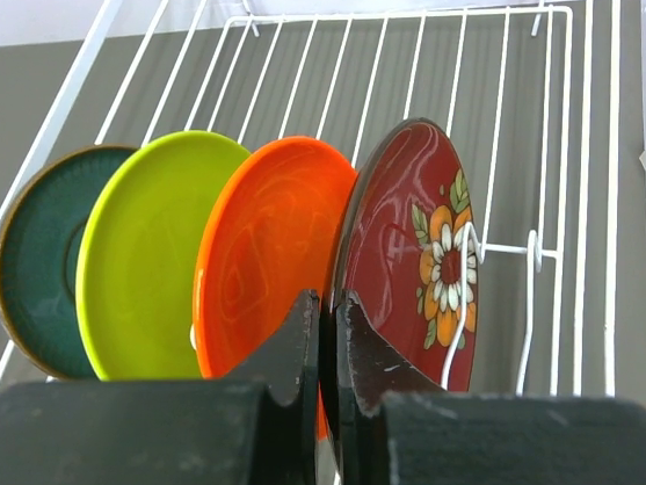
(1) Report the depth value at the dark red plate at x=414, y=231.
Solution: 19.3 centimetres
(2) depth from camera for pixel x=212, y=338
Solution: 16.8 centimetres
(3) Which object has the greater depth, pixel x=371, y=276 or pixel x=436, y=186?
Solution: pixel x=436, y=186
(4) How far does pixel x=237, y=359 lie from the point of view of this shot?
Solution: 17.8 centimetres
